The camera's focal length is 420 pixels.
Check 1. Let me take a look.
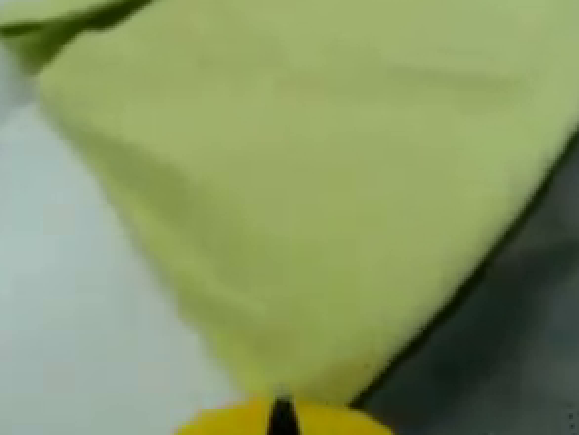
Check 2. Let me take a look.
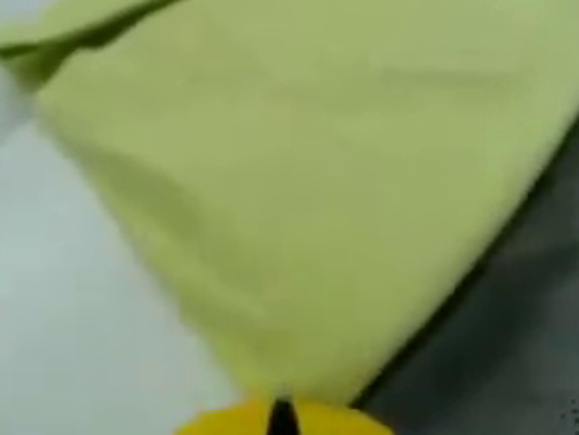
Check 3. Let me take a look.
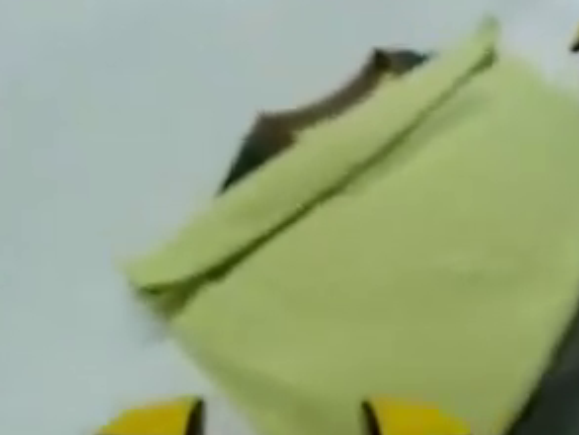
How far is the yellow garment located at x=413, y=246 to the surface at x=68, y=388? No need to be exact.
approx. 7 inches
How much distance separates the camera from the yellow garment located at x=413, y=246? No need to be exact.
approx. 9 inches
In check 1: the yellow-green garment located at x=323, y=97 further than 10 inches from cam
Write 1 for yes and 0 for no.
0
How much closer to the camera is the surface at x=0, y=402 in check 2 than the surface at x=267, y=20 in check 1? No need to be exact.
2 inches
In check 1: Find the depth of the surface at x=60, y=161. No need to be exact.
approx. 5 inches
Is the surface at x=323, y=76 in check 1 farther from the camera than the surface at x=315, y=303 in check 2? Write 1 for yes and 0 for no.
1
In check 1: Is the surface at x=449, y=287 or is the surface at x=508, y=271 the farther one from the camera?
the surface at x=508, y=271
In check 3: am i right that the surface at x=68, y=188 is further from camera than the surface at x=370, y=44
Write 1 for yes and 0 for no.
0
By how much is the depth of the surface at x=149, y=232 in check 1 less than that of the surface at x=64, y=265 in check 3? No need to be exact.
3 inches
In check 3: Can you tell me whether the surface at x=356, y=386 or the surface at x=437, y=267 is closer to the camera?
the surface at x=356, y=386
